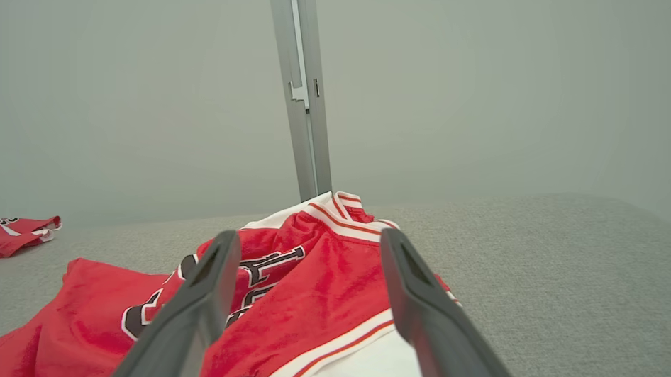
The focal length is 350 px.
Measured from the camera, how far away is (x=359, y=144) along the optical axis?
746 millimetres

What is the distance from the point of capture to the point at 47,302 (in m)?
0.313

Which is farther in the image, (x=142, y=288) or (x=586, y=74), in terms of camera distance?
(x=586, y=74)

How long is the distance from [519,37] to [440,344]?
2.398ft

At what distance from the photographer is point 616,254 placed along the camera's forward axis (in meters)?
0.347

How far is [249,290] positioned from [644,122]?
0.818 m

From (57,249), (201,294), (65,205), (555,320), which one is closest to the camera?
(201,294)

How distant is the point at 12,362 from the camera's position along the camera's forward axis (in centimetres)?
21.5

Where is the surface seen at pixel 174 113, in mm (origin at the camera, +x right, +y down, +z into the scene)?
(-336, -159, 710)

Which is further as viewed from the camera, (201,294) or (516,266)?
(516,266)

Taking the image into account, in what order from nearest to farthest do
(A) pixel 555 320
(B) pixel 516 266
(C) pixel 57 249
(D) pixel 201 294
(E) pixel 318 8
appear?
(D) pixel 201 294 < (A) pixel 555 320 < (B) pixel 516 266 < (C) pixel 57 249 < (E) pixel 318 8

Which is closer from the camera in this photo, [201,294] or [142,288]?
[201,294]

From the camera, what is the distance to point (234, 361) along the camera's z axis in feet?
0.722

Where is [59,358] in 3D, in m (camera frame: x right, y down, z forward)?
(-0.197, 0.121, 0.218)

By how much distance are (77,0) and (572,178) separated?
1.043m

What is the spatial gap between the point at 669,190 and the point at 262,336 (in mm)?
917

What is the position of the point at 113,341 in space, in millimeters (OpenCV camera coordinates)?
(-168, 117, 239)

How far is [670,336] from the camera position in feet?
0.828

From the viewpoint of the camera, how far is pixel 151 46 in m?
0.659

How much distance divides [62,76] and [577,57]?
1.001m

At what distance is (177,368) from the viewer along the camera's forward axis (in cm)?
6.1

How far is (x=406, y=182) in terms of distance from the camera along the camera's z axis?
2.546 ft

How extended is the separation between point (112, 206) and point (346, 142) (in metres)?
0.585
